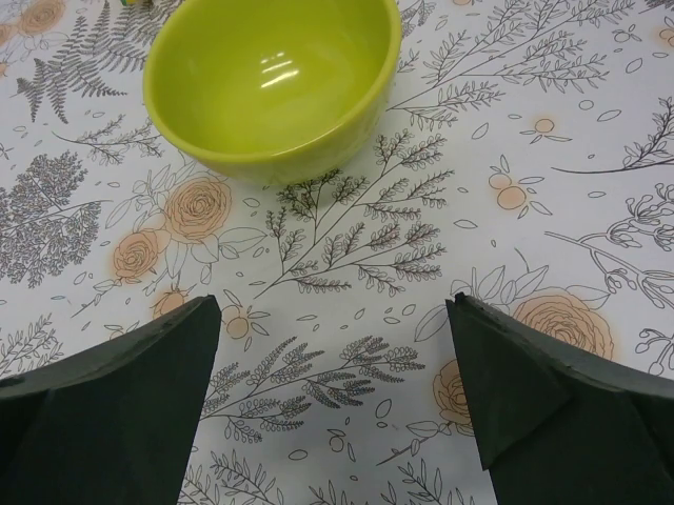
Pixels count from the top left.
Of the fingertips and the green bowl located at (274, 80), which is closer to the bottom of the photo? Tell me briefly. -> The fingertips are nearer the bottom of the photo than the green bowl located at (274, 80).
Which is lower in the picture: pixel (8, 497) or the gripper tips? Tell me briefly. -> In the picture, pixel (8, 497) appears lower than the gripper tips.
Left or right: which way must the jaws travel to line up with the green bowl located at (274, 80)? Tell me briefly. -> Should be left.
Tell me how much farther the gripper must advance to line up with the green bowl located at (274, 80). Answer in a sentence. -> That'd be 11.8 centimetres.
